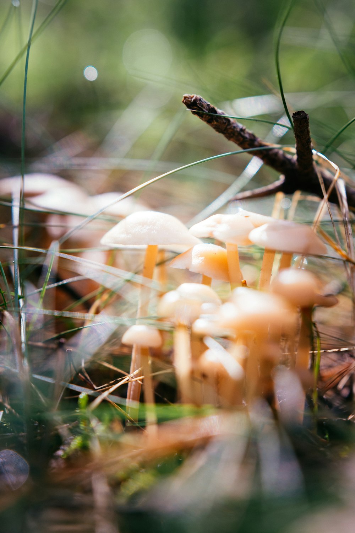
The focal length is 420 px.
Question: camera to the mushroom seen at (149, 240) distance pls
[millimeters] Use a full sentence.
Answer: The mushroom seen at (149, 240) lies at roughly 124mm from the camera.

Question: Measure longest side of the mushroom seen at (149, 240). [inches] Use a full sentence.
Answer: In the real world, the longest dimension of the mushroom seen at (149, 240) is about 2.3in.

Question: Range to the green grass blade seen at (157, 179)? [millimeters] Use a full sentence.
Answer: The z-distance from the camera to the green grass blade seen at (157, 179) is 128mm.

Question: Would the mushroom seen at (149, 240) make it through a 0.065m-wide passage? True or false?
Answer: true

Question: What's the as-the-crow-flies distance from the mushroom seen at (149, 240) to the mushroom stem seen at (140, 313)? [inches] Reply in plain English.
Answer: Straight-line distance, the mushroom seen at (149, 240) to the mushroom stem seen at (140, 313): 1.2in.

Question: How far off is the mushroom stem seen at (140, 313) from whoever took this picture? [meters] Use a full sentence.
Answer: The mushroom stem seen at (140, 313) appears at a camera distance of 0.141m.

